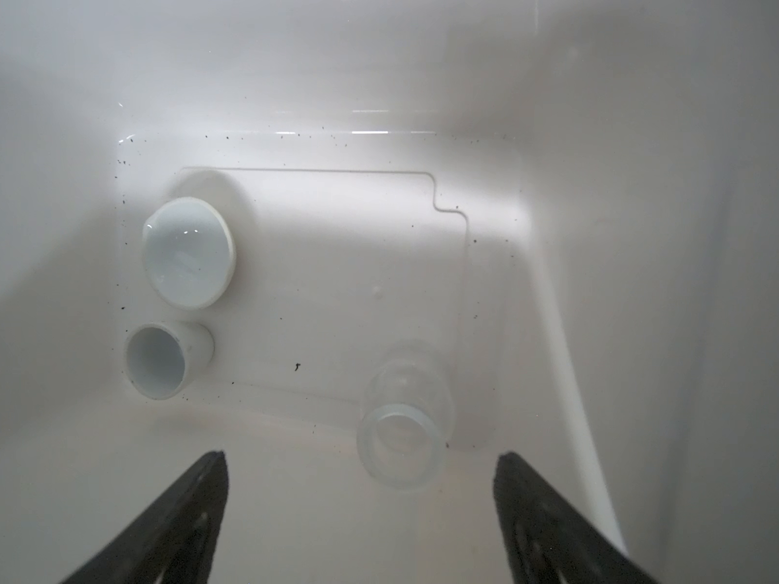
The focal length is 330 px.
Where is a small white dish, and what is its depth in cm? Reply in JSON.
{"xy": [189, 252], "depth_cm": 20.6}
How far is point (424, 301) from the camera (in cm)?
19.8
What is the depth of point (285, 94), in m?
0.199
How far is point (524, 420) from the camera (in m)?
0.195
